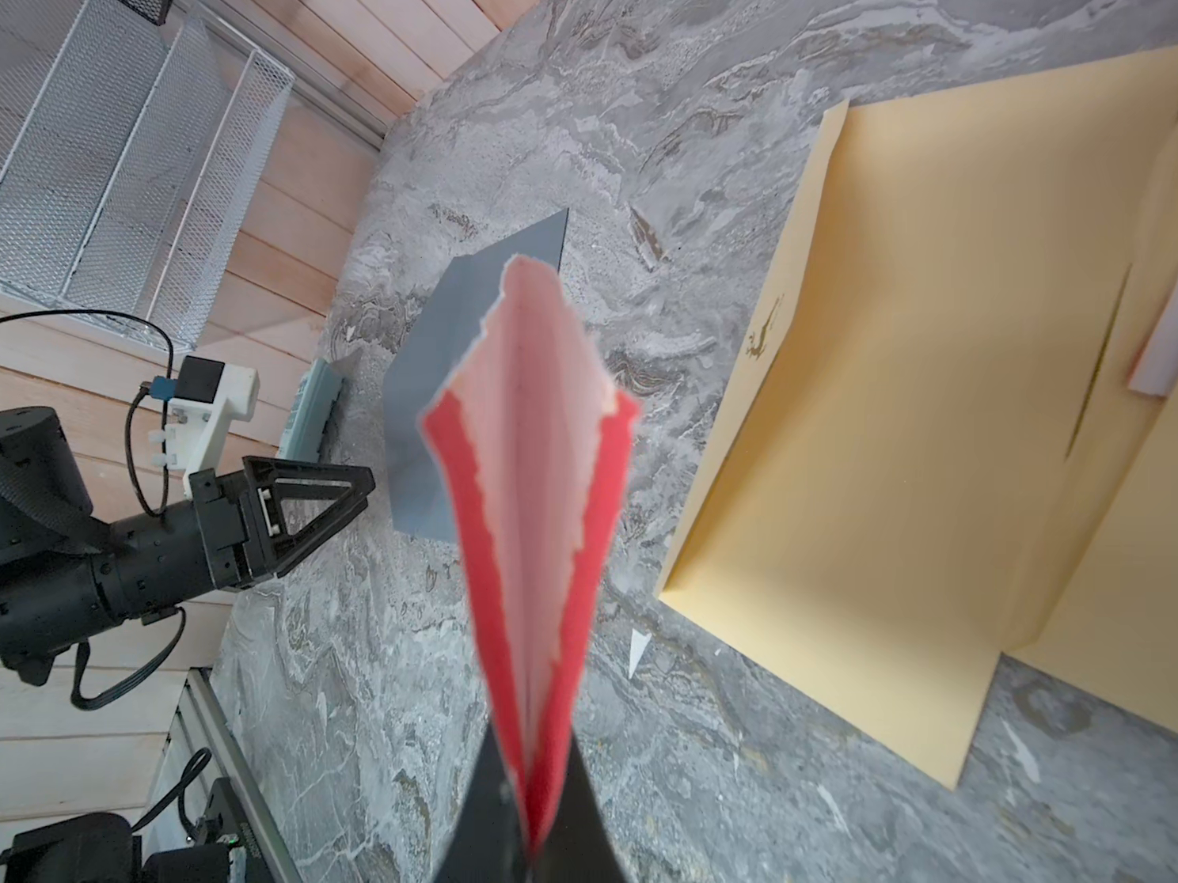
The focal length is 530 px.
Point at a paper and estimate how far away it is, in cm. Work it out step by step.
Pixel: (876, 479)
Edges: (804, 692), (1011, 78)
Apparent size = √((1011 - 804)² + (692 - 78)²) = 648 px
True size ≈ 22.2 cm
Depth = focal length · true size / apparent size = 530 · 22.2 / 648 = 18.2 cm
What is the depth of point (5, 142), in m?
0.523
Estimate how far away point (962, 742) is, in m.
0.153
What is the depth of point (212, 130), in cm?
62.2
